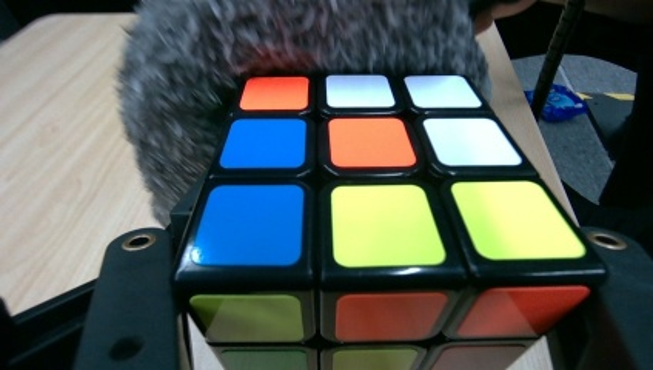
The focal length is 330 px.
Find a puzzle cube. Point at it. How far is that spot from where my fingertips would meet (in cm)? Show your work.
Where the fingertips would meet: pixel (356, 204), depth ~ 11.2 cm
Puzzle cube: pixel (385, 191), depth ~ 6.7 cm
Forward = object depth - fingertip depth = 6.7 - 11.2 = -4.5 cm
Right of the fingertips ~ 0.2 cm
Down from the fingertips ~ -0.5 cm
Straight-line distance = sqrt(forward**2 + right**2 + down**2) = sqrt((-4.5)**2 + 0.2**2 + (-0.5)**2) = 4.5 cm
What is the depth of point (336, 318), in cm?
6.3
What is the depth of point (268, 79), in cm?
9.6
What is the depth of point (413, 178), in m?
0.07
